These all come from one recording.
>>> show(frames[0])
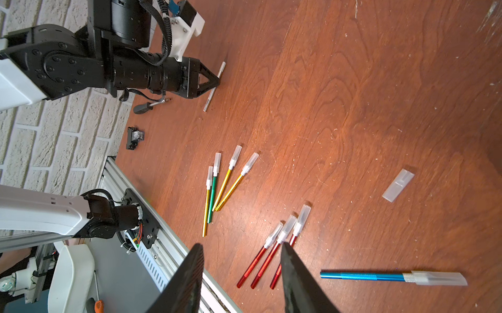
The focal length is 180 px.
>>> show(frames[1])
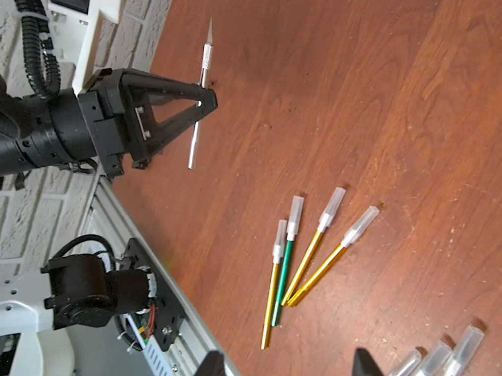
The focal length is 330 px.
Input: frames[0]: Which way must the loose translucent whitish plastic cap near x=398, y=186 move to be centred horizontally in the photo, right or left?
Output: left
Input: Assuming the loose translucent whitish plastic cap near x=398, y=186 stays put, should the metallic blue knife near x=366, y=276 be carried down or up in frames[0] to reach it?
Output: up
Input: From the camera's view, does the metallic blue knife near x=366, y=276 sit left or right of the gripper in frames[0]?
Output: right
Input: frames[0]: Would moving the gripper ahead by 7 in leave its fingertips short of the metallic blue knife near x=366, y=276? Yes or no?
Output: no
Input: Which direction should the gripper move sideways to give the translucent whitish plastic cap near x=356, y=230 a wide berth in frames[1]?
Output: left
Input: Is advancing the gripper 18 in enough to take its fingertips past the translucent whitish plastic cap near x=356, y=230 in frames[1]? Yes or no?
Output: yes
